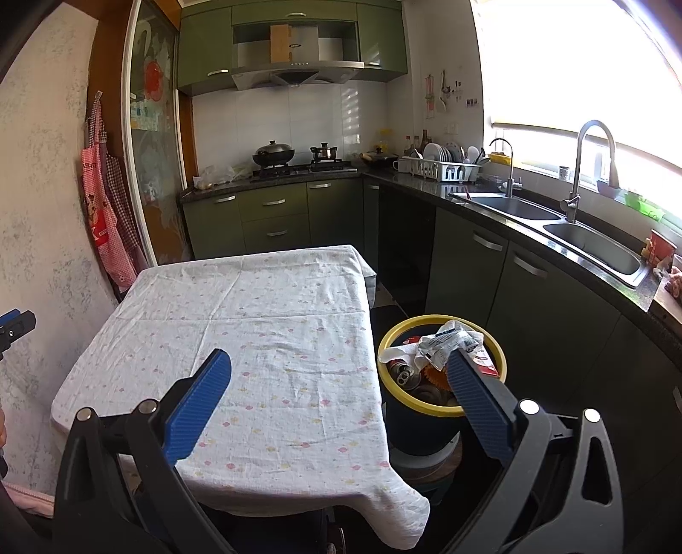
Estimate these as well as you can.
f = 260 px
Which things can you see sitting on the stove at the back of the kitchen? I can see a wide lidded pan and a smaller pot on the stove.
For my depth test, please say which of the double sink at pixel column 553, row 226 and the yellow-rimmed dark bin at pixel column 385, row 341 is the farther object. The double sink.
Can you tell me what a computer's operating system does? It manages the computer's hardware and lets other programs run on it.
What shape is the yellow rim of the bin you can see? Round, like a ring.
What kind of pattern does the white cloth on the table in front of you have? It has small pink and yellowish motifs scattered across it.
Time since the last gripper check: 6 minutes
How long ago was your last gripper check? My last gripper check was 6 minutes ago.
